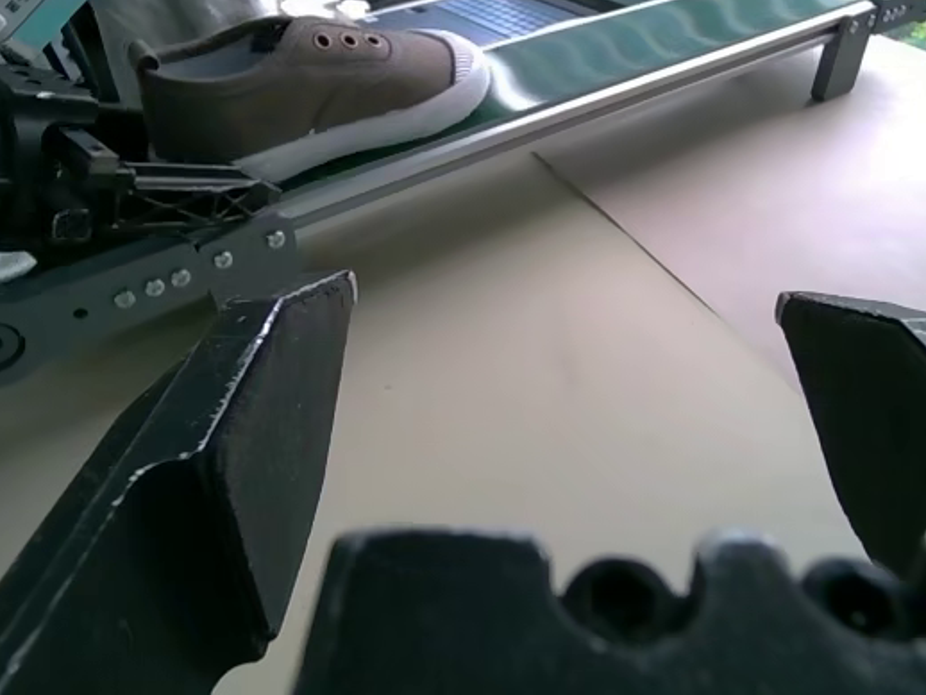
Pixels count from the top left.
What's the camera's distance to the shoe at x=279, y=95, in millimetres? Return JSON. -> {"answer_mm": 247}
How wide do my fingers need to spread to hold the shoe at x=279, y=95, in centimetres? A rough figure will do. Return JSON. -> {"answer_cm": 5}
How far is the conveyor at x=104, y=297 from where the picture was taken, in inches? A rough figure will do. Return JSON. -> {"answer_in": 9}
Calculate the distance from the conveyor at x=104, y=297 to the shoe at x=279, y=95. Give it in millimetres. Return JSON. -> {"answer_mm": 88}
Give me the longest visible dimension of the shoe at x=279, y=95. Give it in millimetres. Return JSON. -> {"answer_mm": 137}
